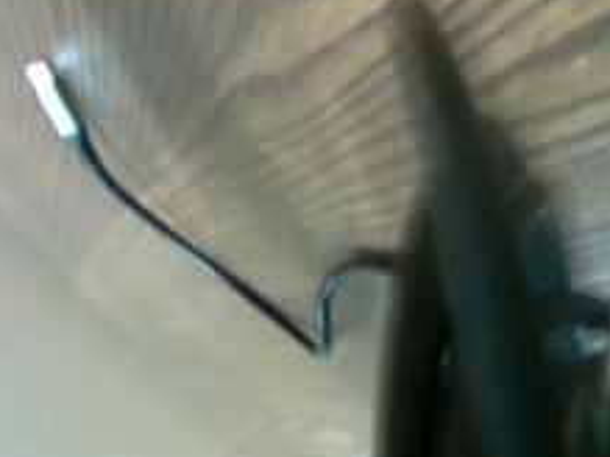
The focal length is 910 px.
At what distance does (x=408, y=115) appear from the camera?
197mm

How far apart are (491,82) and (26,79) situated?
30.9cm

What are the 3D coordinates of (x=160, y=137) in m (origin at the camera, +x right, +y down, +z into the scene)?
(-0.049, -0.032, 0.347)

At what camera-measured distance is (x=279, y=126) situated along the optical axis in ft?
0.831

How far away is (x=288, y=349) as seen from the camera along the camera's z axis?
0.440 m

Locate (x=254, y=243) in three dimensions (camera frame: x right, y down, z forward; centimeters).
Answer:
(-1.7, 0.6, 35.3)

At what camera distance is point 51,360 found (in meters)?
0.934

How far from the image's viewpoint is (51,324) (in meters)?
0.936

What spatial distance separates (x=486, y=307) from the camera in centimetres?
8.9

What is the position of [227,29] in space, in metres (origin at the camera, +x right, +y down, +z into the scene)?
(-0.017, -0.049, 0.236)

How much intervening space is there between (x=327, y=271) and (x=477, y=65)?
0.157 meters

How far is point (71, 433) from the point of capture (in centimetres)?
92.9

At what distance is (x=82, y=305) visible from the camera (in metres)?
0.934

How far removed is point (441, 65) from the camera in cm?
17.2
